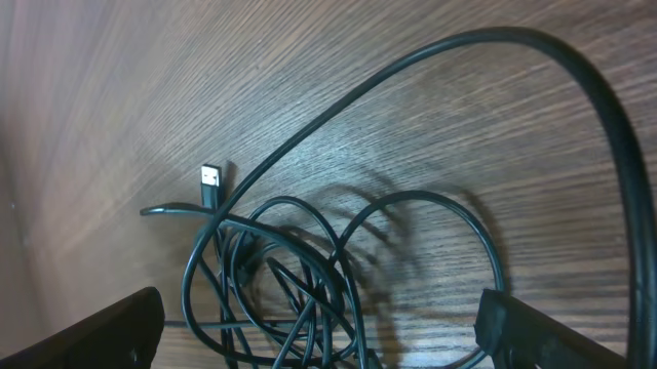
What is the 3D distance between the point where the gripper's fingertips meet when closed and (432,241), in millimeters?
58

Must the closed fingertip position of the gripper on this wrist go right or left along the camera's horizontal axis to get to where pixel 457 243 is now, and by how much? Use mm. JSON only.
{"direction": "right", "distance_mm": 50}

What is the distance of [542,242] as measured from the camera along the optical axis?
0.354 ft

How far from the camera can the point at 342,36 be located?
0.474 ft

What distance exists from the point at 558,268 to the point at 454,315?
4.3cm

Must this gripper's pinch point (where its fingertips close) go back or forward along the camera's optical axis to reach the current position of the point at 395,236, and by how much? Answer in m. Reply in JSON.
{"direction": "forward", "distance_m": 0.047}

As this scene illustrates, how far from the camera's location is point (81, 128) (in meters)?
0.39

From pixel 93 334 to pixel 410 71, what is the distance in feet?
0.41

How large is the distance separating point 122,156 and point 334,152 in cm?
25.8

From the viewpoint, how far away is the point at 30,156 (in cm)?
58.8

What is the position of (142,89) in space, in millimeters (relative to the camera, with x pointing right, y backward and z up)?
(-151, -273, 77)

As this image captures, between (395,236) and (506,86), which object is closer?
(506,86)

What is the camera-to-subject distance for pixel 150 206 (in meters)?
0.29

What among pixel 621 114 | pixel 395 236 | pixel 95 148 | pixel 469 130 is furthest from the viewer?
pixel 95 148

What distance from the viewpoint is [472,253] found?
12.2 centimetres

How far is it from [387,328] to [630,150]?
0.11 meters

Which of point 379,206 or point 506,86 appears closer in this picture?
point 506,86

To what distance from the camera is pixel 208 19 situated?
20.3 centimetres

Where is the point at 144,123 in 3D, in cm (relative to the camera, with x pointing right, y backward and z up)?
(-15.2, -27.9, 5.1)

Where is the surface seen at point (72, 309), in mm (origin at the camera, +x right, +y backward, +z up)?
(-417, -544, -207)

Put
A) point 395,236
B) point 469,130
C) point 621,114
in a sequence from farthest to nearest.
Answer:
point 395,236 > point 469,130 > point 621,114

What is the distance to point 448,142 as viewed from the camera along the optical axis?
122 millimetres

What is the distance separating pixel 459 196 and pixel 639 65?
2.39 inches

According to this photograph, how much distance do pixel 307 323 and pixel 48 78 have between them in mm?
501

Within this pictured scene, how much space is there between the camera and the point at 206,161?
22.6cm

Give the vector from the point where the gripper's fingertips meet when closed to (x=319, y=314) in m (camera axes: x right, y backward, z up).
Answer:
(-0.003, -0.075, -0.032)
